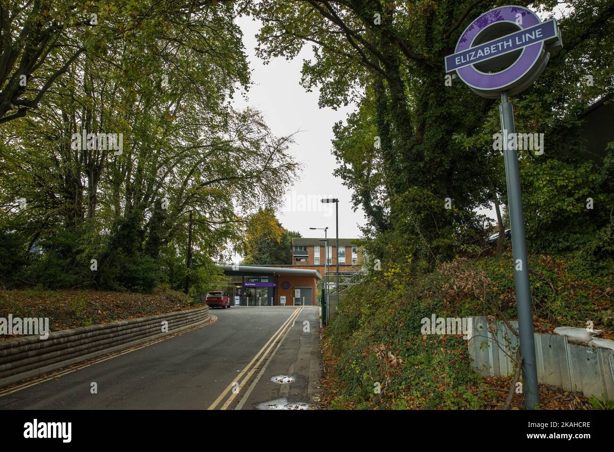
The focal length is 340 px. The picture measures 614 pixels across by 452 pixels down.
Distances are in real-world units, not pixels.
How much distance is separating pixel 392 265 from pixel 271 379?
494 cm

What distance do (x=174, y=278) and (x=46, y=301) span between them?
15.4 metres

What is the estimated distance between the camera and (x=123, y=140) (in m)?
14.8

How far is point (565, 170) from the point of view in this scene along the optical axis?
24.2 feet

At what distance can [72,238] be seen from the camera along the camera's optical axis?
49.2 ft

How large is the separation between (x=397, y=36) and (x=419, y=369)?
8.21 metres

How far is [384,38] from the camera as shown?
31.6 ft

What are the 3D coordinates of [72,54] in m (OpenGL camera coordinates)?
(-8.63, 6.30, -12.40)

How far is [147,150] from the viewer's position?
54.4 feet

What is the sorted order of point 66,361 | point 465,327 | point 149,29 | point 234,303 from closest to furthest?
point 465,327 → point 149,29 → point 66,361 → point 234,303

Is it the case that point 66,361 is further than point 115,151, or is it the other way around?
point 115,151

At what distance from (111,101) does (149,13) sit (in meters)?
6.94

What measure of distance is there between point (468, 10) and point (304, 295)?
48337 millimetres

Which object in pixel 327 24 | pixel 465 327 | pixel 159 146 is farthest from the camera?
pixel 159 146

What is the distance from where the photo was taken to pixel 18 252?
13.6m

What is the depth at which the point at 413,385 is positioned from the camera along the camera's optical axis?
17.3 ft

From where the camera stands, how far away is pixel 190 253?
24.7 m

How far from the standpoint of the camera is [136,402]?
667 centimetres

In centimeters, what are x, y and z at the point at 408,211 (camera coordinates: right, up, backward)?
(313, 44, -1035)

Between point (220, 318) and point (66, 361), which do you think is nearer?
point (66, 361)

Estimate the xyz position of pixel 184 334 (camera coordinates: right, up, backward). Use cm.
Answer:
(-610, -541, -1681)

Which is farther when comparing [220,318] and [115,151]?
[220,318]

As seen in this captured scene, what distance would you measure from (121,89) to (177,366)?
10888 mm
